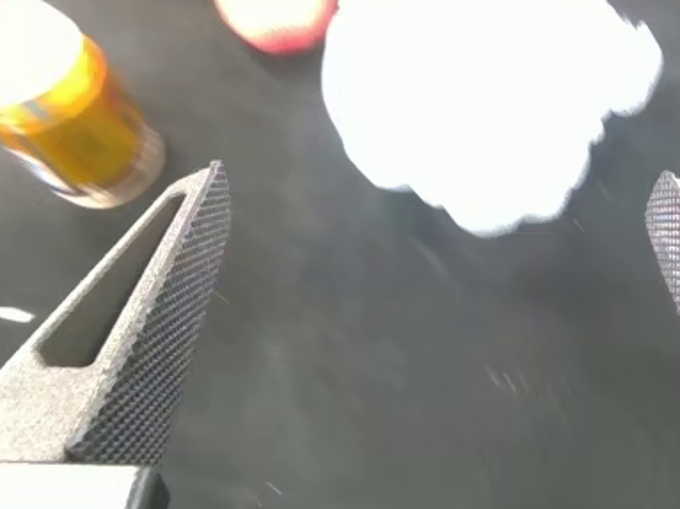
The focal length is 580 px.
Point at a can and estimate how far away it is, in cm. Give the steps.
Location: (57, 112)
Edges: (7, 148), (102, 53)
Size in the image = √((102 − 7)² + (148 − 53)²) = 134 px
Actual size ≈ 6.6 cm
Depth = focal length × actual size ÷ size in the image = 580 × 6.6 ÷ 134 = 28.6 cm
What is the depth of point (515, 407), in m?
0.26
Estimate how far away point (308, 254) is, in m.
0.30
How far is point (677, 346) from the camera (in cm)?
26.5
